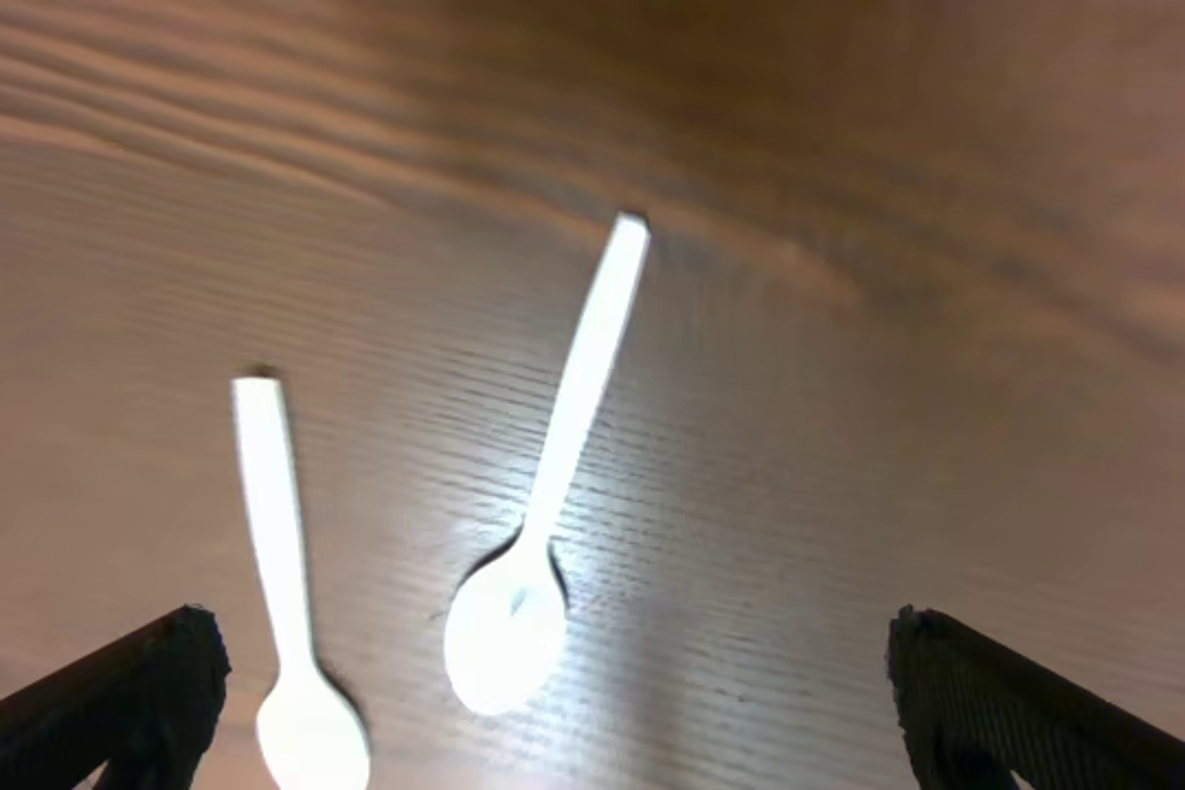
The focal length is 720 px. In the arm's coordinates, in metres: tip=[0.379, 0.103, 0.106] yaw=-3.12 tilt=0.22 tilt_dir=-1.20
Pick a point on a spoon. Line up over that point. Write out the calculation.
Spoon: pixel (503, 639)
Going straight down, the gripper lands at: (576, 412)
Offset right in the picture ≈ -0.022 m
Offset up in the picture ≈ -0.077 m
Picture right, in the arm's axes = (cos(yaw), sin(yaw)) = (cos(-3.12), sin(-3.12)) = (-1.000, -0.022)
Picture up, in the arm's axes = (-sin(yaw), cos(yaw)) = (0.022, -1.000)
Move = offset right × picture right + offset up × picture up = -0.022 × (-1.000, -0.022) + (-0.077) × (0.022, -1.000) = (0.020, 0.077) m
Goal = tip + move = (0.379, 0.103) + (0.020, 0.077) = (0.399, 0.180) m
Distance to move = √(0.020² + 0.077²) = 0.080 m
Lined up before the move (within 0.02 m)? 0.080 ≥ 0.02, so no
